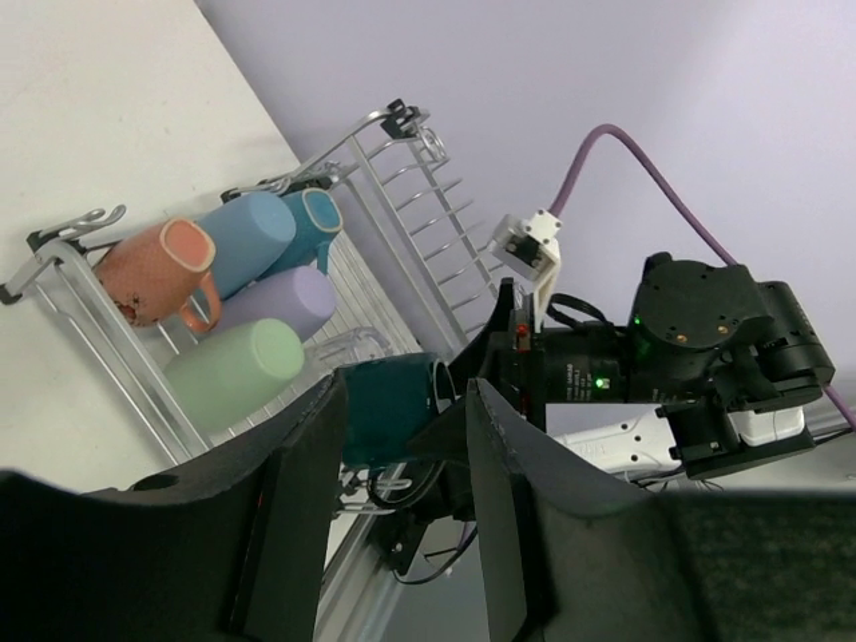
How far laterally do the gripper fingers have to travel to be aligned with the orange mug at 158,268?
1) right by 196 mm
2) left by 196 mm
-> 2
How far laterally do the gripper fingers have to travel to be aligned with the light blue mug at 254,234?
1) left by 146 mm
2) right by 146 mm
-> 1
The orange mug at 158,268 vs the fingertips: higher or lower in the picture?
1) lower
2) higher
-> 2
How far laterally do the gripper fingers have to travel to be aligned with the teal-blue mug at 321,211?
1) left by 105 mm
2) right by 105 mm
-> 1
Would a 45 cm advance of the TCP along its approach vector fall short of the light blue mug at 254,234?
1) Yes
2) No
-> 2
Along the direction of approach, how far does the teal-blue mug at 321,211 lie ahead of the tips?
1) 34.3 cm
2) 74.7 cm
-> 1
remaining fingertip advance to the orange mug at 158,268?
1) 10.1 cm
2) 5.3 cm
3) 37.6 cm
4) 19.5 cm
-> 4
